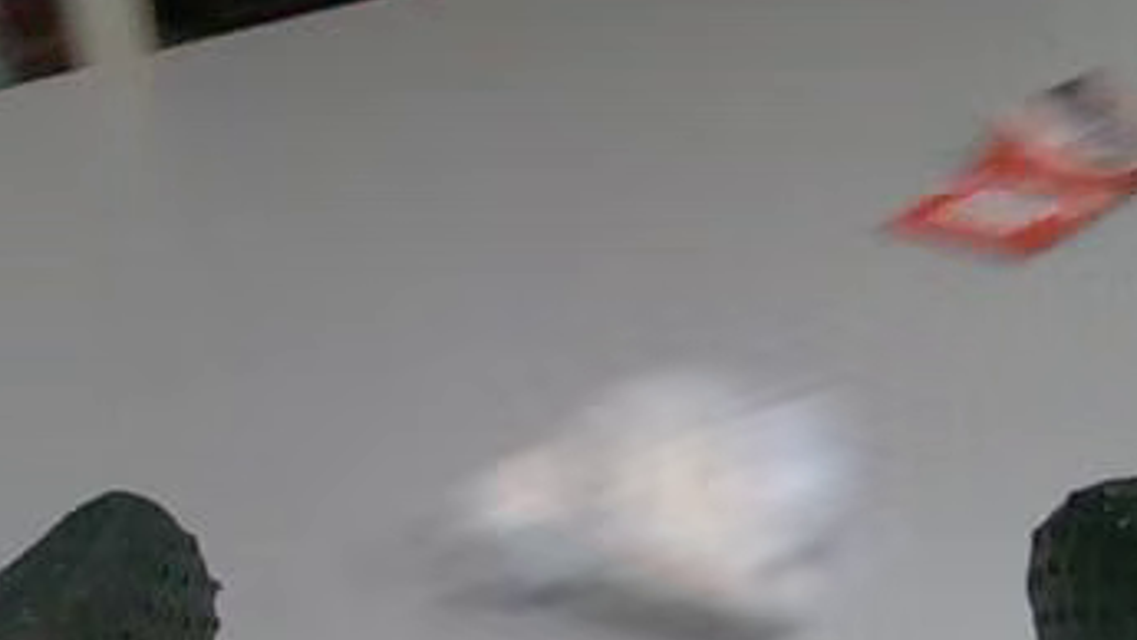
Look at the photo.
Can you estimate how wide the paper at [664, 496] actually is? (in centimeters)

~4.8cm

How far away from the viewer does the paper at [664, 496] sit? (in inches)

~9.6in

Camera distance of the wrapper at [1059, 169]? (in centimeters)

~44.0cm

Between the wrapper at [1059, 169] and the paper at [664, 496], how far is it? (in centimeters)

~27.2cm

